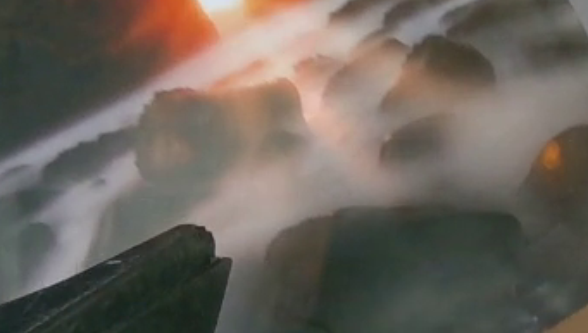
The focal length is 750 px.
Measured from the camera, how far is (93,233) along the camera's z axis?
1.158 ft

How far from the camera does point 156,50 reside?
35.6 cm

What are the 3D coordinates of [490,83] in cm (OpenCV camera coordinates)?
(9.5, -4.0, 35.1)

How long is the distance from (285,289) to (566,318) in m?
0.14

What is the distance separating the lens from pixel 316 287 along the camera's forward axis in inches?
13.73

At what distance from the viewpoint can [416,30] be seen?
0.35m

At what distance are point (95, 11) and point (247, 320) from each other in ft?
0.50

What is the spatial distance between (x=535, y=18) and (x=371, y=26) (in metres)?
0.08

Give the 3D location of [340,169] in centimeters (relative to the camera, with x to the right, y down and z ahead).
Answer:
(2.3, 0.2, 35.1)

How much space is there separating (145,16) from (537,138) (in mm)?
190

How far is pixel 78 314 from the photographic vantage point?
0.10 m

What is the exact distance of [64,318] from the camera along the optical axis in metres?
0.10

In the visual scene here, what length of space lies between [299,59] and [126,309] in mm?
249

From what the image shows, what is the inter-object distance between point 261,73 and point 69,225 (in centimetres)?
10.6

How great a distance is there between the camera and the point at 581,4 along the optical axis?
0.34 m

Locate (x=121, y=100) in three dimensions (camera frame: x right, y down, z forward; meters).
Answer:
(-0.074, -0.029, 0.356)

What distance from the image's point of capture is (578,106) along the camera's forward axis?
0.35 metres

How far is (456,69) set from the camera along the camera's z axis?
1.154 ft
